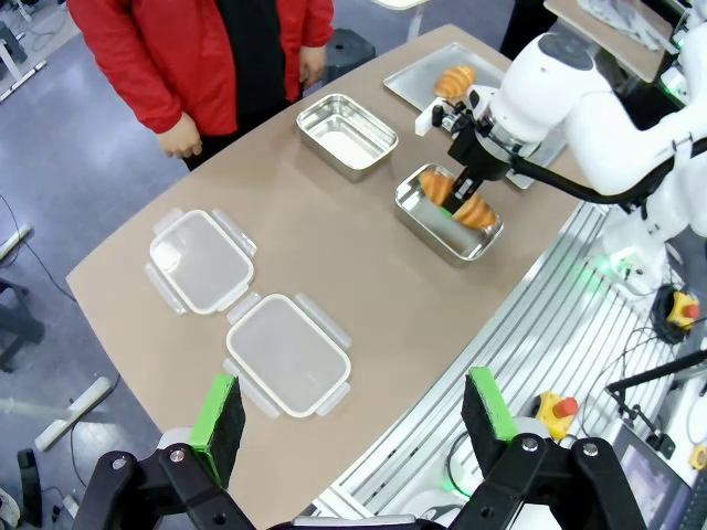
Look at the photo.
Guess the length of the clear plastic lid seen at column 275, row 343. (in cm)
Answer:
18.9 centimeters
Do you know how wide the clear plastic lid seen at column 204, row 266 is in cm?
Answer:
13.3 centimeters
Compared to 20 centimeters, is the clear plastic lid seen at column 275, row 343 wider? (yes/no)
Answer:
no
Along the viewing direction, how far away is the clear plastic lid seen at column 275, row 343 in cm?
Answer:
62.7 centimeters
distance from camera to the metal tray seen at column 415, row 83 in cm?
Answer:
88.2 centimeters
